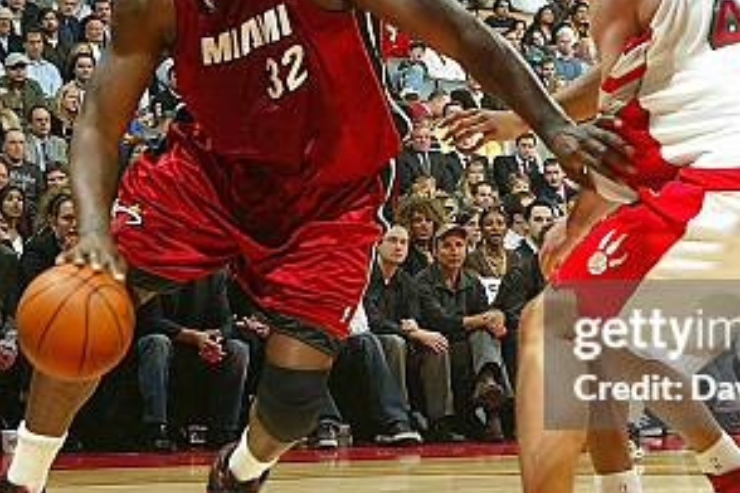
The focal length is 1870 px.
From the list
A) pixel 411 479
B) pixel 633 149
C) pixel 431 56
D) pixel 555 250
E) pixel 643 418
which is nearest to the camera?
pixel 633 149

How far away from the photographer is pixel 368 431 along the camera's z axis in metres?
9.23

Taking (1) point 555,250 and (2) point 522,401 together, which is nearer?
(2) point 522,401

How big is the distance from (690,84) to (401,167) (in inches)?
283

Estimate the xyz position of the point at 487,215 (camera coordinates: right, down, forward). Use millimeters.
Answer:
(624, -168, 9959)

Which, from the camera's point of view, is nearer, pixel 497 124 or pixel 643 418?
pixel 497 124

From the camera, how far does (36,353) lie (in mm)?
3651

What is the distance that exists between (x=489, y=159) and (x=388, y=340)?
321 centimetres

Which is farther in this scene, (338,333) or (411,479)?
(411,479)

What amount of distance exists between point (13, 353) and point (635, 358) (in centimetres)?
499

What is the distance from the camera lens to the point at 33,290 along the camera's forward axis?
3676 mm

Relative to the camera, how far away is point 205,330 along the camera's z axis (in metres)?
8.67

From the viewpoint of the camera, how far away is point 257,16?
397cm

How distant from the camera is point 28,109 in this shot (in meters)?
10.7

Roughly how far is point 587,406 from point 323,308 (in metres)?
0.69

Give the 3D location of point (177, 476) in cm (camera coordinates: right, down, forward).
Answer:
(-76, 90, 741)

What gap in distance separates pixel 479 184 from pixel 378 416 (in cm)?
216

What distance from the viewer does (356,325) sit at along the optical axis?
9115 millimetres

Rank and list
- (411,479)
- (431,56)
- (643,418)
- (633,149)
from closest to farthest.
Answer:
(633,149), (411,479), (643,418), (431,56)

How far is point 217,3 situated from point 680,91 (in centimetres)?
102

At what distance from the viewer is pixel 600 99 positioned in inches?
151

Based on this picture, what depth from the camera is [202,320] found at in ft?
28.6

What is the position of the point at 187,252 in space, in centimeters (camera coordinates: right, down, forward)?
(-40, 1, 414)
